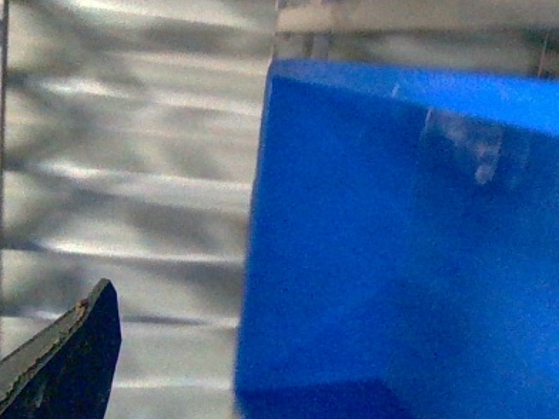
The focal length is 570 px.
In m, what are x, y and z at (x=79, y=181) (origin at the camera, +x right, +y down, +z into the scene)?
(-0.334, -0.047, 0.961)

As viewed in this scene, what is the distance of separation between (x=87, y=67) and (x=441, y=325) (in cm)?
69.8

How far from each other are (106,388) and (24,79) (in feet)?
3.019

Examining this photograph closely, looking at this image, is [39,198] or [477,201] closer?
[477,201]

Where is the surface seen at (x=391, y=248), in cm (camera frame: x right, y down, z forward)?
(10.9, 3.8, 55.0)

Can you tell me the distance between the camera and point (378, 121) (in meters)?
0.509

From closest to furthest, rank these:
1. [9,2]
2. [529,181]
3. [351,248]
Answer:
[529,181], [351,248], [9,2]

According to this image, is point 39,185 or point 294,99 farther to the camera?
point 39,185

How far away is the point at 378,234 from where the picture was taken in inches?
21.34

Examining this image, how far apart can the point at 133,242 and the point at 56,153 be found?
198mm

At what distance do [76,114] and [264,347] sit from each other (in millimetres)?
574

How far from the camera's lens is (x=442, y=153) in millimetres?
506

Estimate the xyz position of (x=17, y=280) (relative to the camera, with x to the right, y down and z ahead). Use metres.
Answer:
(-0.439, 0.118, 0.977)

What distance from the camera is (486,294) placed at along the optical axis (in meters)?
0.452

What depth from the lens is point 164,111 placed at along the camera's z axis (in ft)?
3.148

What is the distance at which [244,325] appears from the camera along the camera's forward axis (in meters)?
0.539

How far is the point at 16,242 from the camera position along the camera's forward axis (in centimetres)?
96.2

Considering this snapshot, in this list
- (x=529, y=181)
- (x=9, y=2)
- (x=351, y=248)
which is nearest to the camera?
(x=529, y=181)

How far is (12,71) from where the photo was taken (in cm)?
89.8

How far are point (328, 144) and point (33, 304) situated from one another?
0.709 m

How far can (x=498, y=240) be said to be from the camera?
1.448 feet

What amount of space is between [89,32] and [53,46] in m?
0.060

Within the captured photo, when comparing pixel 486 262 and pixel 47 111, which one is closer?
pixel 486 262
